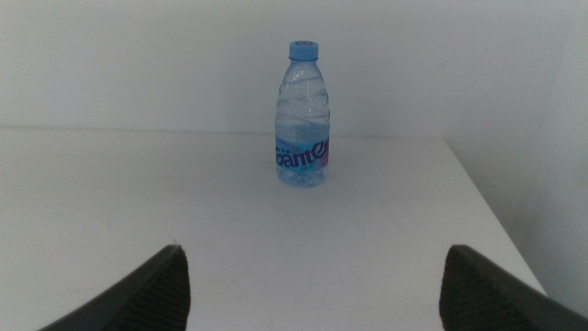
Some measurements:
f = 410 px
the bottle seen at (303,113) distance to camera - 18.7 inches.
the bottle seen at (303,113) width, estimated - 2.5 inches.
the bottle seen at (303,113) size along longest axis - 6.7 inches.
